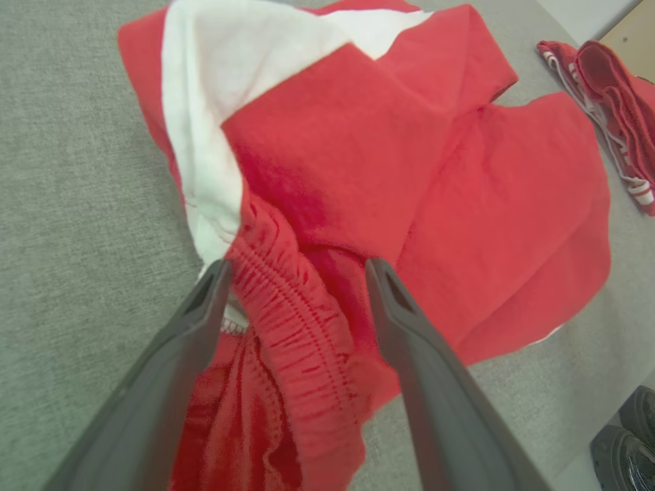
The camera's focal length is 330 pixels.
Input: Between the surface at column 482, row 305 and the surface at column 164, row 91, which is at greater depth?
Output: The surface at column 482, row 305 sits farther back.
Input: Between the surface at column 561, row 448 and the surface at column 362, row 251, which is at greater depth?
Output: The surface at column 561, row 448 sits farther back.
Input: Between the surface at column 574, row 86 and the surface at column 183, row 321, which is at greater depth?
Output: The surface at column 574, row 86 sits farther back.
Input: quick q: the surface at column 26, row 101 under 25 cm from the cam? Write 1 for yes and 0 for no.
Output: 1
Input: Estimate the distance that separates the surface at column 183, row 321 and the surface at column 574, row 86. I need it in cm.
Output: Somewhere around 38.9 cm.
